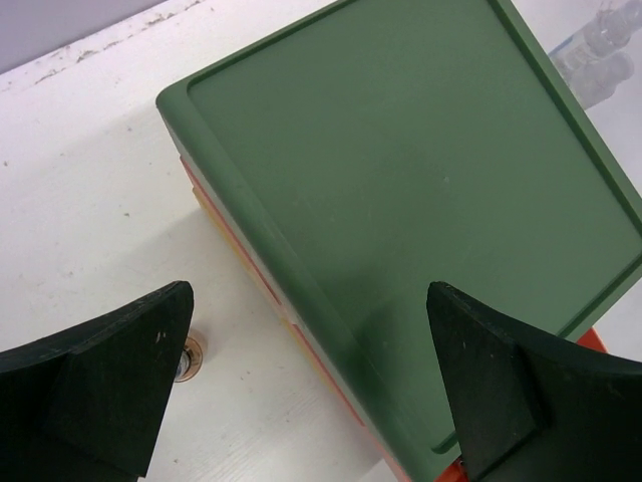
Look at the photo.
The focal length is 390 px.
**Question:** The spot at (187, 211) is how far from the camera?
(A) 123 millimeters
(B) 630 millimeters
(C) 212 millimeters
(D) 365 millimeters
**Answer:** (D)

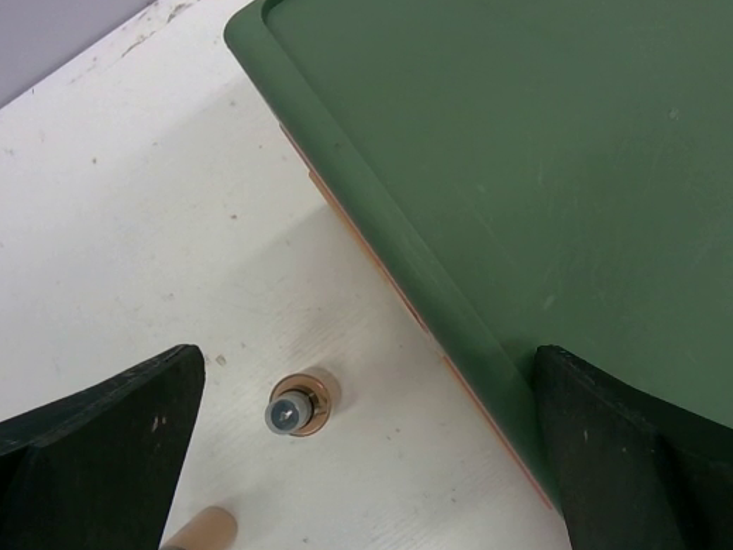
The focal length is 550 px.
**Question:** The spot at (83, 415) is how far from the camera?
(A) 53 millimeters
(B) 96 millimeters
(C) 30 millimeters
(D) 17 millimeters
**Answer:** (B)

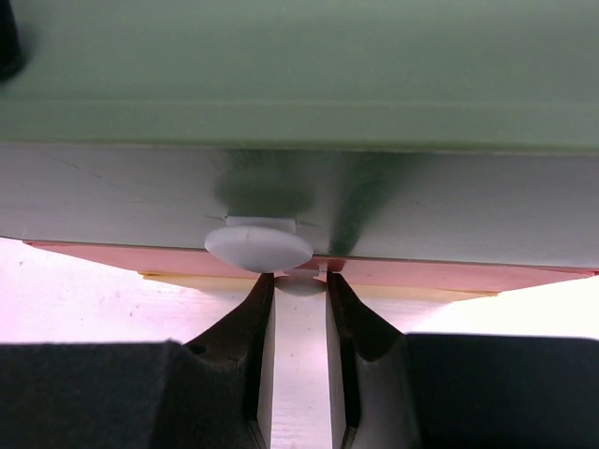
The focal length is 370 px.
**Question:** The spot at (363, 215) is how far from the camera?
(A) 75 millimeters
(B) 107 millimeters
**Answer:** (A)

